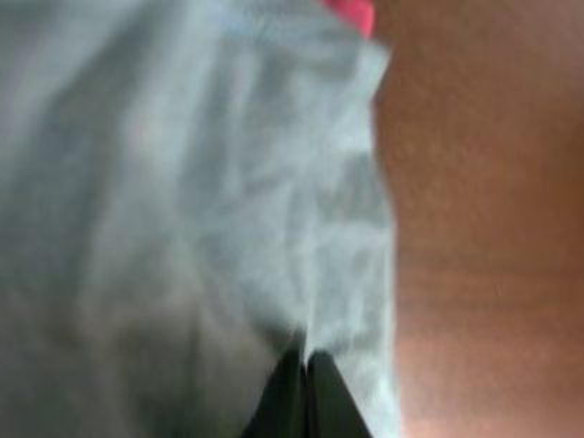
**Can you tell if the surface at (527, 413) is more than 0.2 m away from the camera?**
Yes.

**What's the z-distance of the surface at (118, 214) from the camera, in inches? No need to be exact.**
The camera is 6 in from the surface at (118, 214).

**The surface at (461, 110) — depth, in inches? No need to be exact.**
Maybe 9 in.

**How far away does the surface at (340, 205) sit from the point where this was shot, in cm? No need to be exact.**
Depth: 19 cm.

